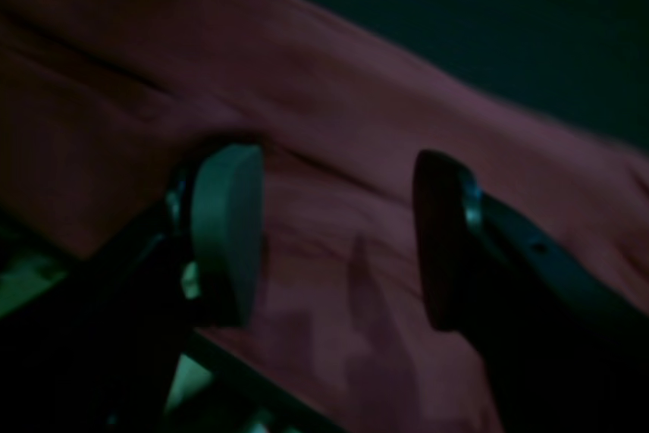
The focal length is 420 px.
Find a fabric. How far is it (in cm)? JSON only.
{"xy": [123, 53], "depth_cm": 26.6}
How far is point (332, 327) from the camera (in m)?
0.221
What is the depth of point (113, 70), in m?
0.268
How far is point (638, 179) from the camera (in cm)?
20.8
